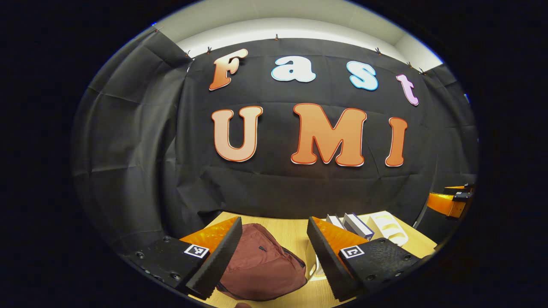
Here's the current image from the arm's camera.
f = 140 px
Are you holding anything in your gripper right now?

No, nothing is gripped between your fingers.

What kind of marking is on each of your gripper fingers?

A black-and-white square marker

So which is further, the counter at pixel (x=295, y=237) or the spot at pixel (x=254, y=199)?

spot at pixel (x=254, y=199)

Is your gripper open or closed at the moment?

Your gripper is open.

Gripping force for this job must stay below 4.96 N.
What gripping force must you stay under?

4.96 N

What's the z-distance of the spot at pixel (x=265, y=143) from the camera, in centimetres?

66.0

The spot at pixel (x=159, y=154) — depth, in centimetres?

54.6

